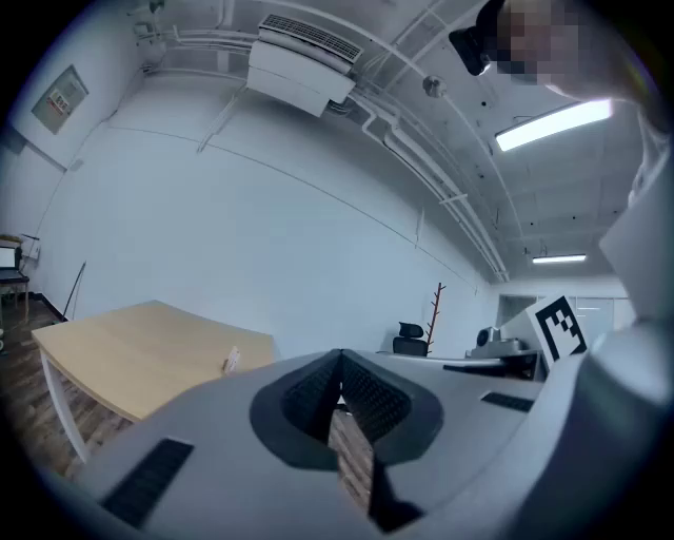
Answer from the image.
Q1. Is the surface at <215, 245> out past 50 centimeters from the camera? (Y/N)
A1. Y

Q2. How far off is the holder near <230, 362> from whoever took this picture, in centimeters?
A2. 54.5 centimeters.

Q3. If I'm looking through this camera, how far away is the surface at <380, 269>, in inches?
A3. I'd say 65.1 inches.

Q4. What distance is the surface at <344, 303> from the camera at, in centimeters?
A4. 146.7 centimeters from the camera.

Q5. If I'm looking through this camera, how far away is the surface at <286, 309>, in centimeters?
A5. It's 124.4 centimeters away.

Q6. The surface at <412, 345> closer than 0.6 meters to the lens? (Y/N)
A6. N

